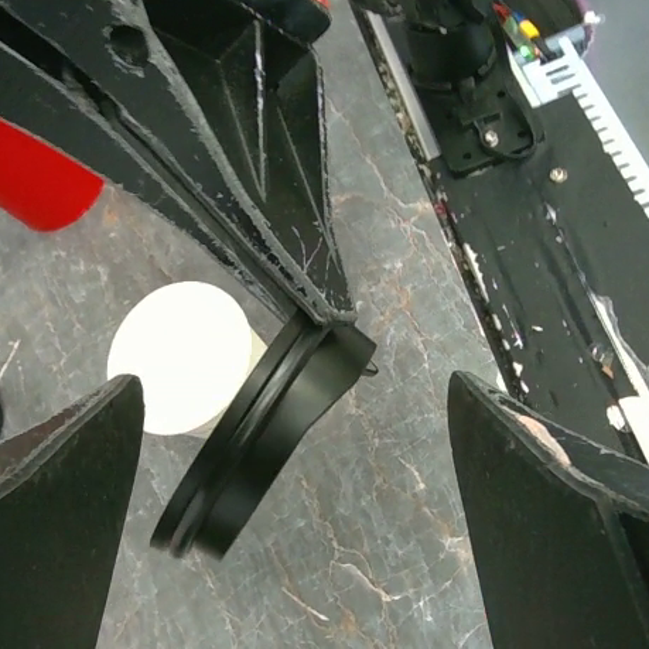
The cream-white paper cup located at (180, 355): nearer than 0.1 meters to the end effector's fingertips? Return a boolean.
False
